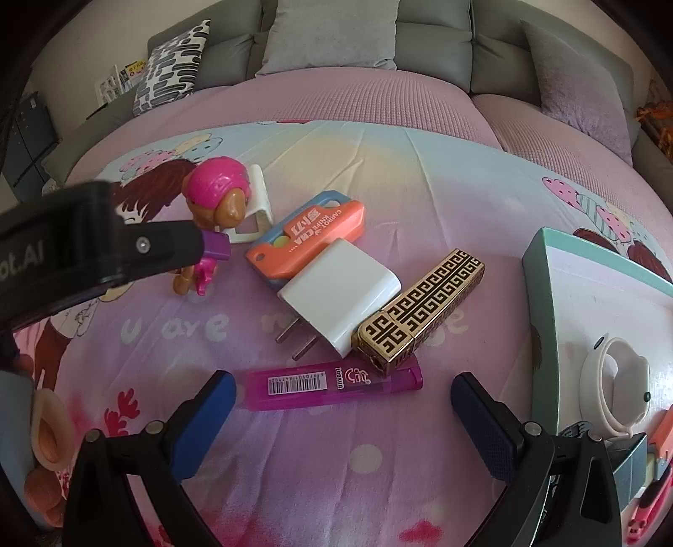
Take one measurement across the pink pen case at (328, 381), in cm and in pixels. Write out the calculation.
Physical size ≈ 1.8 cm
Opposite edges: (325, 362), (332, 404)
Size in pixels = sqrt((332 - 325)^2 + (404 - 362)^2) = 43 px
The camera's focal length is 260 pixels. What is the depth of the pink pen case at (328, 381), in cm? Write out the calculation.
Depth = focal length * physical size / size in pixels = 260 * 1.8 / 43 = 10.9 cm
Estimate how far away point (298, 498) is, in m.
0.085
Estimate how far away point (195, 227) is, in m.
0.092
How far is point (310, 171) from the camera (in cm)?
19.4
